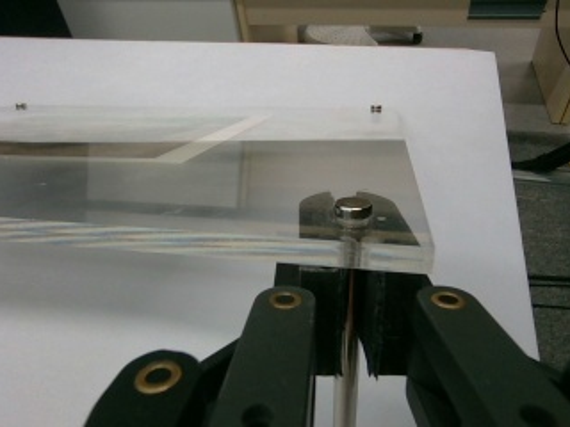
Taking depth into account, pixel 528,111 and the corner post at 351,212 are 1635 millimeters apart.
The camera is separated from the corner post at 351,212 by 83 millimeters.
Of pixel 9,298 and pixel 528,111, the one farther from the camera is pixel 528,111.
